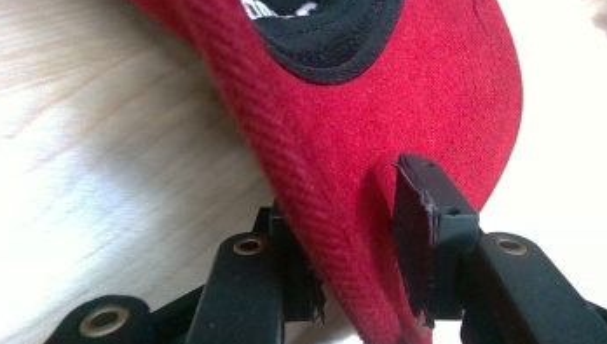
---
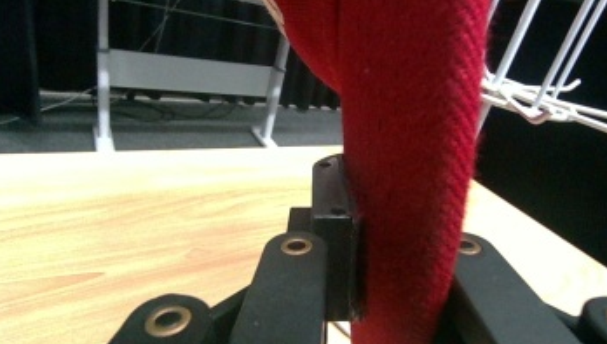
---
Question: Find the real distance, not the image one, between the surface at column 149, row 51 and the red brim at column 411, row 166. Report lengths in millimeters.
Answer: About 1858 mm.

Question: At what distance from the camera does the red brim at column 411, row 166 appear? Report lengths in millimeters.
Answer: It's 62 mm away.

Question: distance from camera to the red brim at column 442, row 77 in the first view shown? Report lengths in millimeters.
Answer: Maybe 170 mm.

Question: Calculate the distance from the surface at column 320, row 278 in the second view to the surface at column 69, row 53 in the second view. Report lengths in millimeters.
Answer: It comes to 2010 mm.

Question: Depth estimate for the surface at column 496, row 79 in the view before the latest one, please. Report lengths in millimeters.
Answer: Its depth is about 184 mm.

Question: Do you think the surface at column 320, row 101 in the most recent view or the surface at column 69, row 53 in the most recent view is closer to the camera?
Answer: The surface at column 69, row 53 in the most recent view, it seems.

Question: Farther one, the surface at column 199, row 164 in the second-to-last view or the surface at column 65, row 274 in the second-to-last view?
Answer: The surface at column 199, row 164 in the second-to-last view is further.

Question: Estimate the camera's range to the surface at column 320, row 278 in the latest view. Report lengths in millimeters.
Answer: The depth is 64 mm.

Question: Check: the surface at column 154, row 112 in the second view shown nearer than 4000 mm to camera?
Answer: yes

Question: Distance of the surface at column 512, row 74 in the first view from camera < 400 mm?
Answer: yes

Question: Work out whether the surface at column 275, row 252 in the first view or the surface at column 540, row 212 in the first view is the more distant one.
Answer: Farther: the surface at column 540, row 212 in the first view

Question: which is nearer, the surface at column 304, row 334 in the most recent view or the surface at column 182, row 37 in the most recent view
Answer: The surface at column 304, row 334 in the most recent view is nearer the lens.

